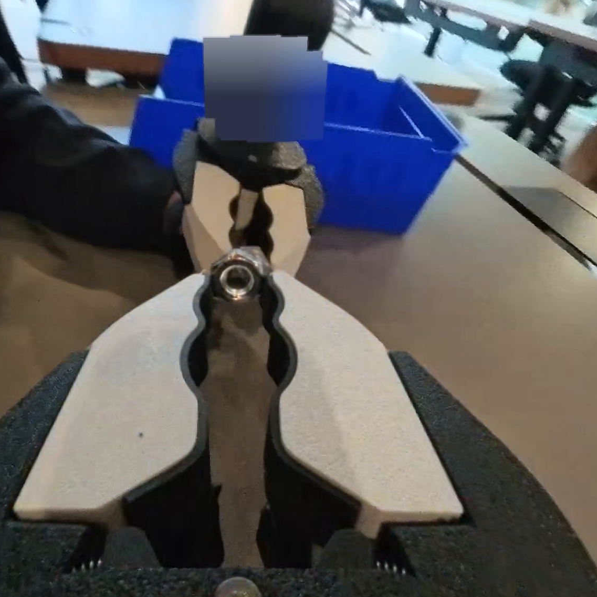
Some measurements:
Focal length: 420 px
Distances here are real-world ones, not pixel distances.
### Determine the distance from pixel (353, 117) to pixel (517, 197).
I get 9.2 inches.

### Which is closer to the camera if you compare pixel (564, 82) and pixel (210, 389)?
Pixel (210, 389) is nearer.

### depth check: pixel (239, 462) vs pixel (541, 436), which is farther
The farther one is pixel (541, 436).

